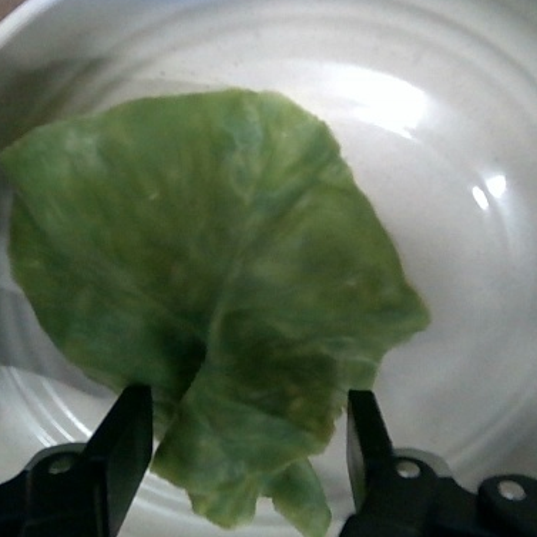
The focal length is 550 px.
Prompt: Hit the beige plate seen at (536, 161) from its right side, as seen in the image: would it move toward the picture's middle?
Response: yes

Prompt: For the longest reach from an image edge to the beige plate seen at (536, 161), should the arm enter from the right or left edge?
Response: left

